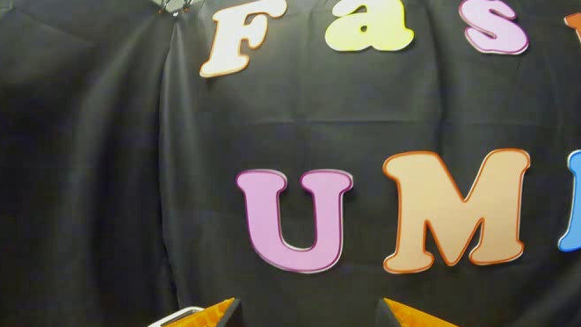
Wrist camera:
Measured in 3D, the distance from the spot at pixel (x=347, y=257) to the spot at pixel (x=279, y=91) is 0.485 m.
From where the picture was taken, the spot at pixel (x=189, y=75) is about 0.803 m away.
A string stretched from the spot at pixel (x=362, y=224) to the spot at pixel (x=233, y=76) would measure 0.555 m.
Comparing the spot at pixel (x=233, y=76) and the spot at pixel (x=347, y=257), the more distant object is the spot at pixel (x=233, y=76).
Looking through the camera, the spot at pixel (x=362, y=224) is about 0.601 m away.
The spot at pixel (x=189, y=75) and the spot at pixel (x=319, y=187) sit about 0.566 m from each other.
